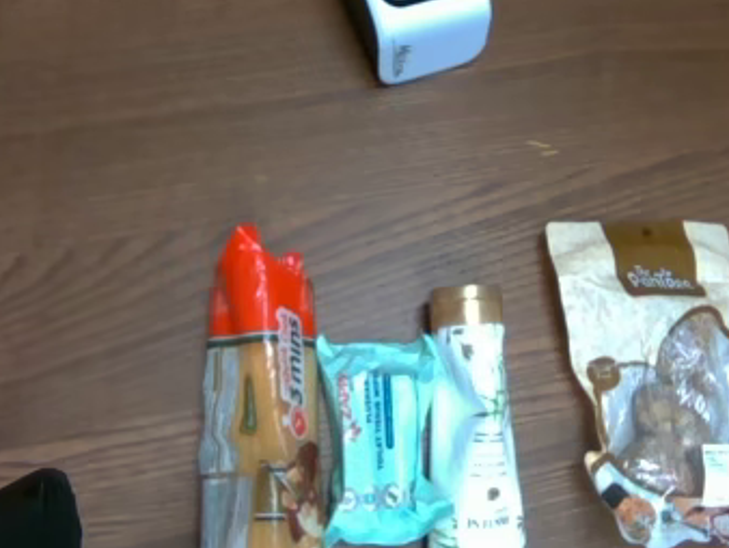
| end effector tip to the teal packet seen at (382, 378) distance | 35 centimeters |
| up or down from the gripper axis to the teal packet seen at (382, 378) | down |
